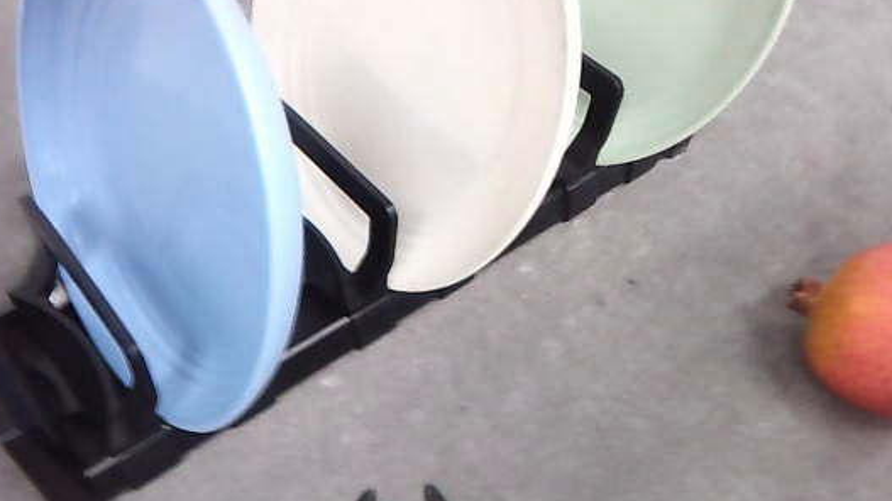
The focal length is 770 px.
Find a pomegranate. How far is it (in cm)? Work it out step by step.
Location: (872, 325)
Edges: (853, 256), (853, 407)
Apparent size = 407 - 256 = 151 px
Physical size ~ 7.0 cm
Distance from the camera = focal length * physical size / apparent size = 770 * 7.0 / 151 = 35.7 cm
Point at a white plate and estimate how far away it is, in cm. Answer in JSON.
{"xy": [422, 93], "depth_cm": 37.2}
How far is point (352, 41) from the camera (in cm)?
39.2
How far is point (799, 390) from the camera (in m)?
0.38
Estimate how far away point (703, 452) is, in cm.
36.1
